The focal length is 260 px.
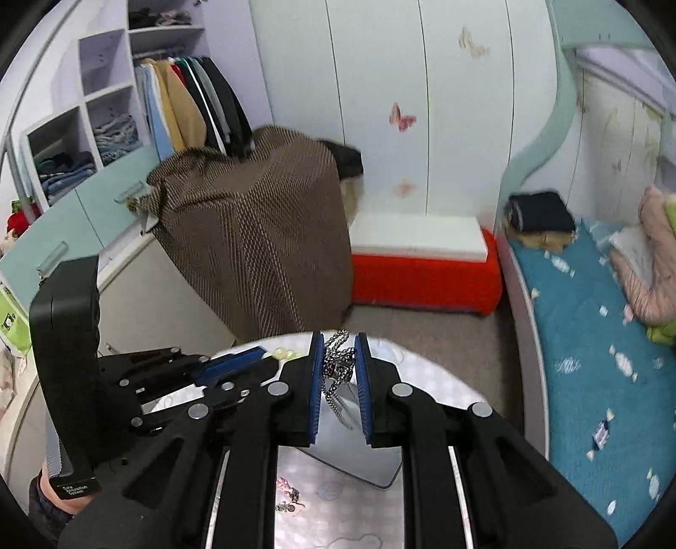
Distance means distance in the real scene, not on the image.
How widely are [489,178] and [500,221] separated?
22.2 cm

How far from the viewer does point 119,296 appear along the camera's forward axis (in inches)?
24.09

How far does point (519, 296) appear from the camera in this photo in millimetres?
810

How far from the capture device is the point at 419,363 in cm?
33.9

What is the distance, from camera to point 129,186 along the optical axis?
2.179ft

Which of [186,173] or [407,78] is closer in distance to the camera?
[186,173]

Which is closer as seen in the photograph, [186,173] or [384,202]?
[186,173]

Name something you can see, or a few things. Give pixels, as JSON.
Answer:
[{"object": "silver chain", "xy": [335, 362]}]

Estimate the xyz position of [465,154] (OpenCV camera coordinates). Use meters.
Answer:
(0.587, -0.554, 1.006)

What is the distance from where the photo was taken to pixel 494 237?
46.05 inches

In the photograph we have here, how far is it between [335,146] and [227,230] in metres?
0.58

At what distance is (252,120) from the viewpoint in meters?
1.08

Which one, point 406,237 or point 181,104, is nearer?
point 181,104

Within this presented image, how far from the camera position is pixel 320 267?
0.91 metres

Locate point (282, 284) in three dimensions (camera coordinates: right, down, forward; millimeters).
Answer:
(-149, 25, 697)

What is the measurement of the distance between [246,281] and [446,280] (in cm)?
81.8

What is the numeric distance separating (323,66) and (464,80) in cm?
62.7

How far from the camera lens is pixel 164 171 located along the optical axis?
0.73 metres
